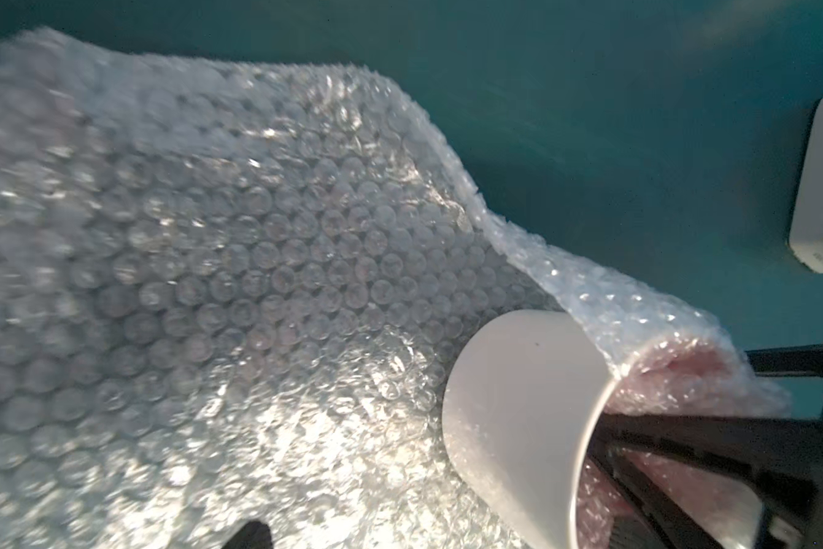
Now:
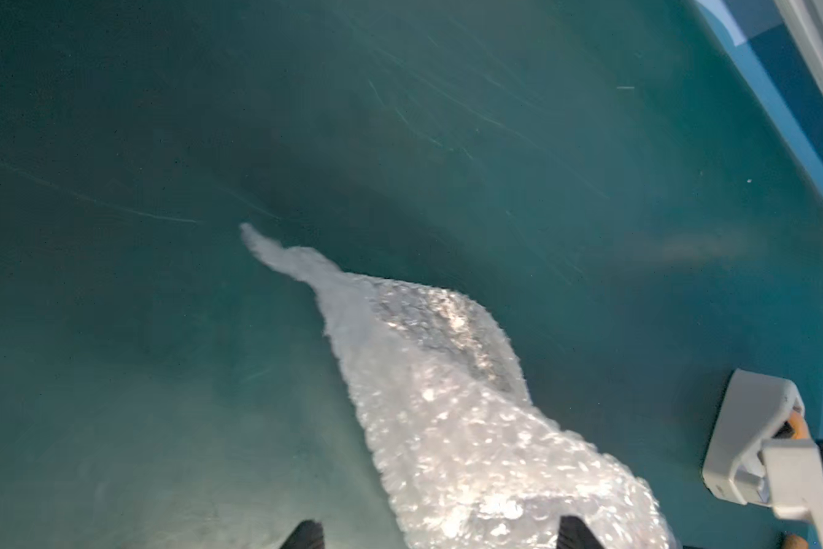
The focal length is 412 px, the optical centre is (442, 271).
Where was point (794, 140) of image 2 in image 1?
out of view
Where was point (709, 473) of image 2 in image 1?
[801, 243]
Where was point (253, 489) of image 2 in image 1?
[87, 363]
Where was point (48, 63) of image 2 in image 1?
out of view
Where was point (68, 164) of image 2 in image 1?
out of view
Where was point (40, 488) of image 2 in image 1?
out of view
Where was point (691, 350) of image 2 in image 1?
[745, 85]
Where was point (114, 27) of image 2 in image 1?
out of view
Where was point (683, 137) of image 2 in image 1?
out of view
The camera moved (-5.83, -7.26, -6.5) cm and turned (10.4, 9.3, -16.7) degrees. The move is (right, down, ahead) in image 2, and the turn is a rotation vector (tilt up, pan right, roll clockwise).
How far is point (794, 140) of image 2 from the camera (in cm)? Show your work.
Match in image 1: out of view, so can't triangulate
Depth by eye ≈ 48.5 cm
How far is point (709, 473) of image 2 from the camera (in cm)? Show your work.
Match in image 1: (801, 243)
Lens distortion: small, but non-square pixels can throw off triangulation
Depth by eye ≈ 36.8 cm
